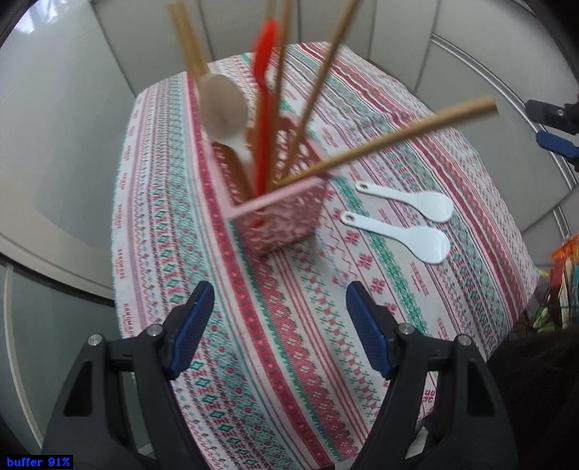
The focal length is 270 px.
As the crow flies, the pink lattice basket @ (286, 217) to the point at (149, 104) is 45.2 cm.
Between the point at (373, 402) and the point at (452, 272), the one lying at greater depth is the point at (452, 272).
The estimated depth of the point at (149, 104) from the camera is 38.8 cm.
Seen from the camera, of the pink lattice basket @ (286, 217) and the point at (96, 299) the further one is the point at (96, 299).
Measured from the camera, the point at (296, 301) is 20.5 cm away.
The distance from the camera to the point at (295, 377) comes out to 17.2 cm.
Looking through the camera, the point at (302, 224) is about 20.2 cm away.
